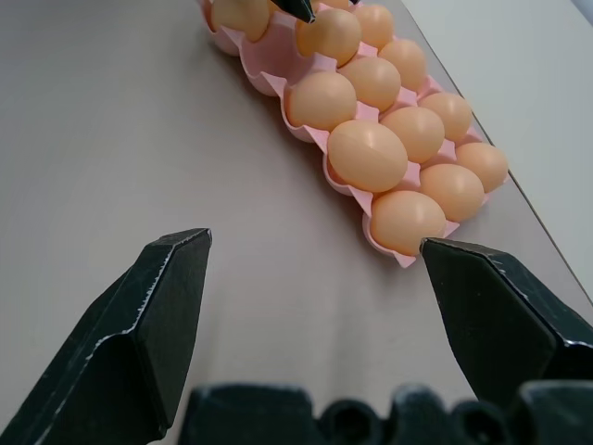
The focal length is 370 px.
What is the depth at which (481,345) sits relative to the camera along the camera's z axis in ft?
0.251

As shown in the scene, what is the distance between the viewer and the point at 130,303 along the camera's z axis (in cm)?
6.2

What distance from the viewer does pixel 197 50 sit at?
0.259m

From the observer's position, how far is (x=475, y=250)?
0.078 meters

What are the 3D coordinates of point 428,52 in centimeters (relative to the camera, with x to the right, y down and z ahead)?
(13.5, -16.8, 36.1)

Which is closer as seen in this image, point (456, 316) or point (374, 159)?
point (456, 316)

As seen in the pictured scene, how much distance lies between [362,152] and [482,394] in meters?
0.148

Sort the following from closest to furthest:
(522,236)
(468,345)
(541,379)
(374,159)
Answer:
(541,379) < (468,345) < (374,159) < (522,236)

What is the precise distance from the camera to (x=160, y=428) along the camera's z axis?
68mm

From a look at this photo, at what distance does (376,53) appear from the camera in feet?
0.880

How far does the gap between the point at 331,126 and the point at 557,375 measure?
0.179 metres

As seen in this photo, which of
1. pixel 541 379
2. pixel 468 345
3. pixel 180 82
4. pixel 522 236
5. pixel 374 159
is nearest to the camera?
pixel 541 379

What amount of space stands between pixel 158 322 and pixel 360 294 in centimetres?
16.7

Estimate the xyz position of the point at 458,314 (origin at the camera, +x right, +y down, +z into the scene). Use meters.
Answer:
(0.039, 0.022, 0.085)

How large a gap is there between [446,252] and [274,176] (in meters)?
0.158

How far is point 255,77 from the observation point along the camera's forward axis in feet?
0.771

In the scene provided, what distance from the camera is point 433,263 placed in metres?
0.097

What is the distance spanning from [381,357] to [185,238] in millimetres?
157

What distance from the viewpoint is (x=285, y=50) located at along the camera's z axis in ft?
0.833

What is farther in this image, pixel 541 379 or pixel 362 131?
pixel 362 131

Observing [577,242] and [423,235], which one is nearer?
[423,235]

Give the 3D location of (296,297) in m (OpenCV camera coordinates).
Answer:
(0.002, 0.042, 0.202)

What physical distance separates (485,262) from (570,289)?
0.883ft
